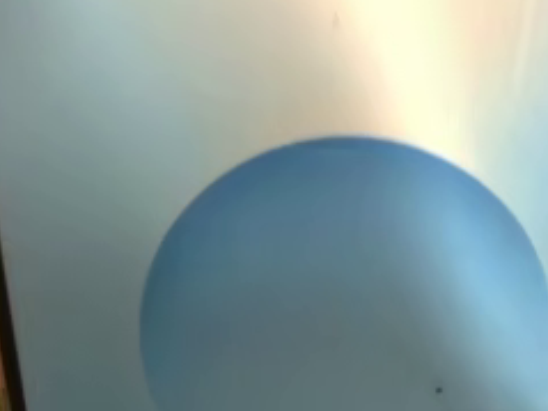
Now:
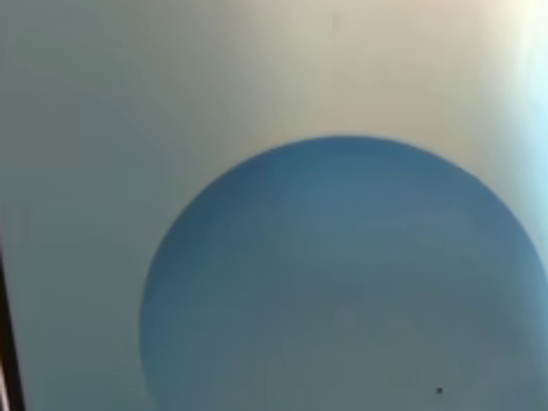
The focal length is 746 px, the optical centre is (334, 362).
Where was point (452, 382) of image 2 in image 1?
moved
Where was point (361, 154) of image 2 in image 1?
moved
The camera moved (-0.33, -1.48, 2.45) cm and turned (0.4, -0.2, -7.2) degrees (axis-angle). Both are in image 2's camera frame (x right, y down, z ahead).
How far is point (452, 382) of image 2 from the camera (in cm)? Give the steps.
Match in image 1: it moved, so can't triangulate
Depth by eye ~ 8.0 cm
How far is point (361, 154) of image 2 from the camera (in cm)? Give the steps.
Match in image 1: it moved, so can't triangulate
Depth by eye ~ 7.1 cm
